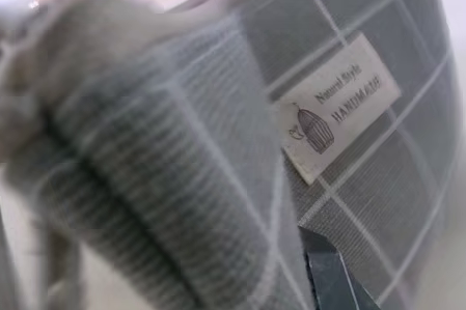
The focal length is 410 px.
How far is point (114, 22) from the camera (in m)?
0.065
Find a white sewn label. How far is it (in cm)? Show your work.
Position in the image: (324, 113)
Edge pixels: (309, 76), (356, 136)
Size in the image = sqrt((356 - 309)^2 + (136 - 76)^2) = 76 px
True size: about 2.2 cm
Distance from the camera = focal length * true size / size in the image = 410 * 2.2 / 76 = 11.9 cm
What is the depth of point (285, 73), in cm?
10.6
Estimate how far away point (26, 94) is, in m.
0.052
